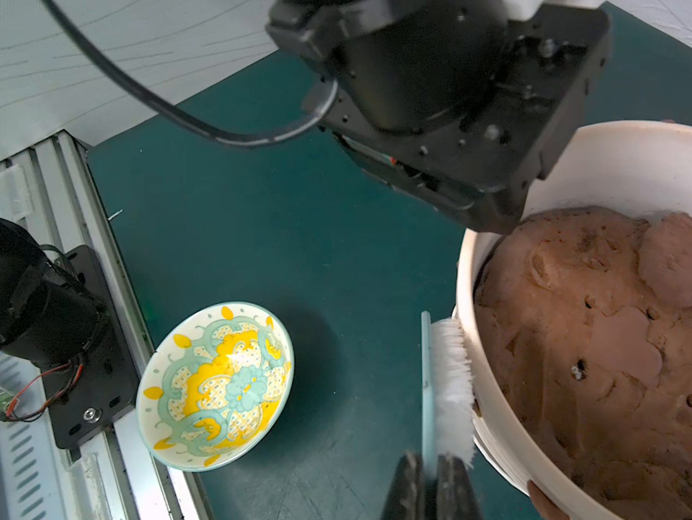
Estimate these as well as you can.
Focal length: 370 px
The z-distance from the camera to pixel (x=588, y=455) is 180 millimeters.
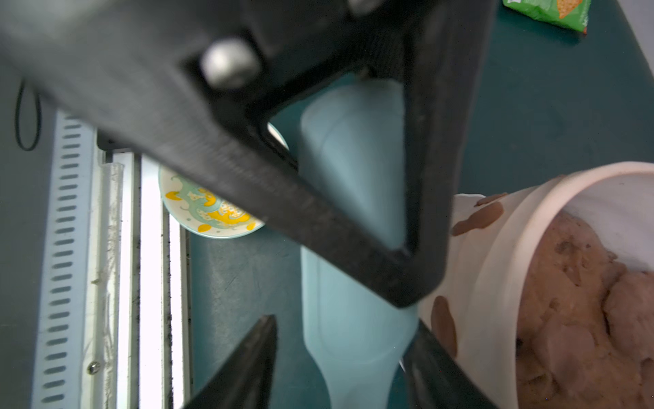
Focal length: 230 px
The z-distance from the camera to pixel (x=85, y=256) is 252 millimeters.
